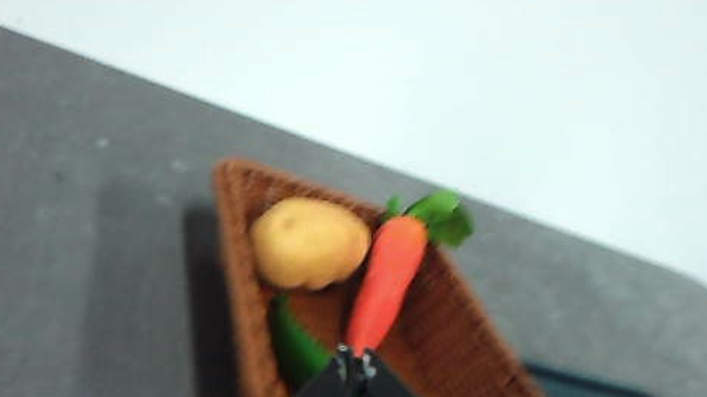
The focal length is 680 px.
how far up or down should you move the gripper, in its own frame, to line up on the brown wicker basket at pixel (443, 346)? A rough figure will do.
Down: 0.17 m.
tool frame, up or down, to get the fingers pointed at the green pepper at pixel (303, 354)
Down.
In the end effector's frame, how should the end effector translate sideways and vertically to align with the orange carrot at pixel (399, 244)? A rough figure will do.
Right: 0.03 m, down: 0.11 m.
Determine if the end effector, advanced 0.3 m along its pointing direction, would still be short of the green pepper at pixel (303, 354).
Nope.
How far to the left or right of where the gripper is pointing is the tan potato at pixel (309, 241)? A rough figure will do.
Left: 0.03 m.
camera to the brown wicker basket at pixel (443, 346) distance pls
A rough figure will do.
~0.47 m.
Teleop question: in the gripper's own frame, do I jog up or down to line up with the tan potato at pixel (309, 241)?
Down.
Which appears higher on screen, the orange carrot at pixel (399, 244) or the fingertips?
The orange carrot at pixel (399, 244).
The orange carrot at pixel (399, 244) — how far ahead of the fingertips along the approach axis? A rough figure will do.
~0.35 m.
